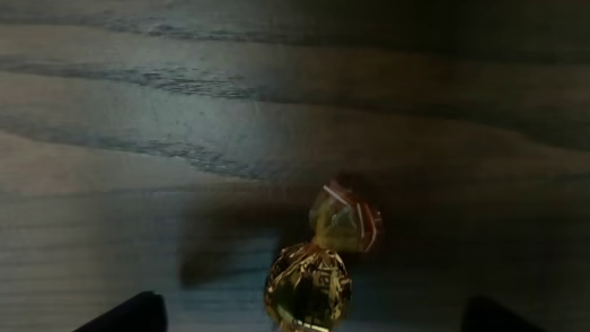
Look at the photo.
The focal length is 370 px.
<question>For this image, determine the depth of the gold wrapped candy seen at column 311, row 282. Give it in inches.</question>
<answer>3.6</answer>
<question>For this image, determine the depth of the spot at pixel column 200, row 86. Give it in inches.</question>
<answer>3.8</answer>
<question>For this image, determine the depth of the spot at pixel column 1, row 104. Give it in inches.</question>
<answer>4.0</answer>
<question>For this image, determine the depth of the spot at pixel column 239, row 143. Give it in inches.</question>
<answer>3.9</answer>
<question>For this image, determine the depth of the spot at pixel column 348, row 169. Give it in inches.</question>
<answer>3.8</answer>
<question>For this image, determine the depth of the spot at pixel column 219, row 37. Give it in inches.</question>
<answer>3.6</answer>
